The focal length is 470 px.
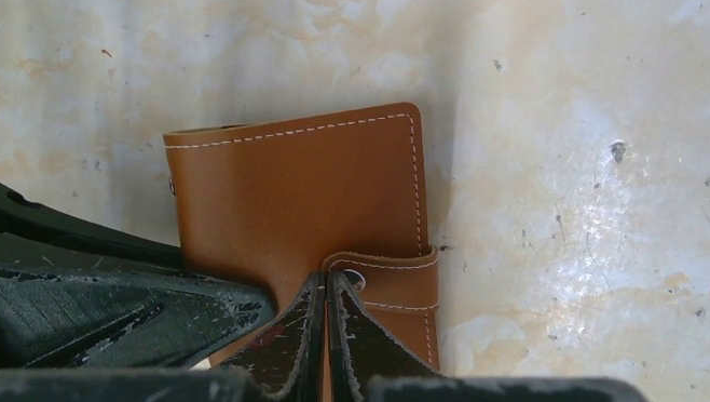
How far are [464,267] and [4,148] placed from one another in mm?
205

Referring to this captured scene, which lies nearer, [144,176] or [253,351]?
[253,351]

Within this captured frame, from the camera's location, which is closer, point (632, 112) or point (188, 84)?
point (632, 112)

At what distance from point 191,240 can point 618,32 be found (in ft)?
0.46

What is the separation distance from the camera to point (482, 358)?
0.16 meters

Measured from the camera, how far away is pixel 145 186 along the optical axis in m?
0.19

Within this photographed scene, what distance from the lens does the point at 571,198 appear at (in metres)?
0.15

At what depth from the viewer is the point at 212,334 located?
144 millimetres

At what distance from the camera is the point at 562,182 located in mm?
147

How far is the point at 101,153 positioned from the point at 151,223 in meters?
0.04

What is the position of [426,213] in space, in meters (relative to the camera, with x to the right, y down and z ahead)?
(0.022, 0.004, 0.147)

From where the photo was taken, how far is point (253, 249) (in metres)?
0.15

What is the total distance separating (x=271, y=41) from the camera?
0.535 feet

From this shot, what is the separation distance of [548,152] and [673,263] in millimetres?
50

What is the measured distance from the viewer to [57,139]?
195 millimetres

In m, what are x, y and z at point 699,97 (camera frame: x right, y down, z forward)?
(0.097, -0.029, 0.134)

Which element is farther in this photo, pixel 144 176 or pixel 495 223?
pixel 144 176
